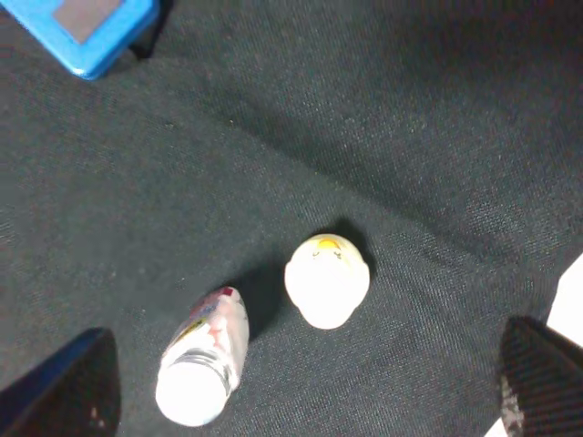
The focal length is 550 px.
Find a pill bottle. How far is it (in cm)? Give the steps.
Position in the image: (201, 366)
Opposite edges: (174, 337), (239, 377)
Apparent span = √((239 - 174)² + (377 - 337)²) = 76 px
Actual span ≈ 3.8 cm
Depth = focal length × actual span / apparent span = 550 × 3.8 / 76 = 27.5 cm
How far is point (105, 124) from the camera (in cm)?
30.7
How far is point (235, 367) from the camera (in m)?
0.274
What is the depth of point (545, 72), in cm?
29.2
